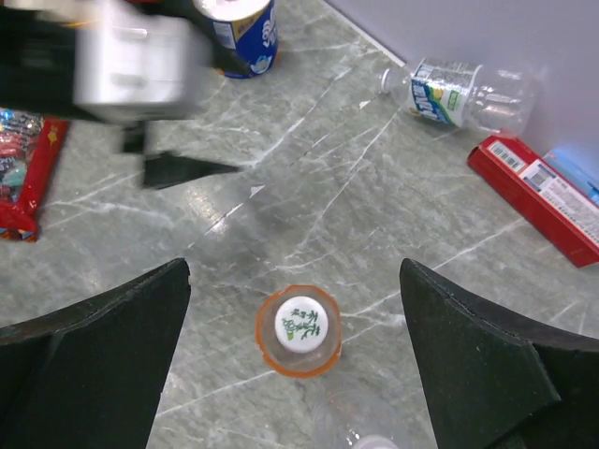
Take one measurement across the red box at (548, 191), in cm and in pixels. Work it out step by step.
True span ≈ 6.0 cm
Endpoints: (525, 217), (562, 178)
Span in pixels = sqrt((562 - 525)^2 + (217 - 178)^2) = 54 px
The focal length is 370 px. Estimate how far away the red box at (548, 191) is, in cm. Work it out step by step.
Depth = focal length * true span / span in pixels = 370 * 6.0 / 54 = 41.1 cm
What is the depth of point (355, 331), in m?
0.41
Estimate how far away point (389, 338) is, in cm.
41.2
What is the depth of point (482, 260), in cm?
44.2
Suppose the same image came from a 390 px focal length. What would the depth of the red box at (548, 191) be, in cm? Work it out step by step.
Depth = focal length * true span / span in pixels = 390 * 6.0 / 54 = 43.3 cm
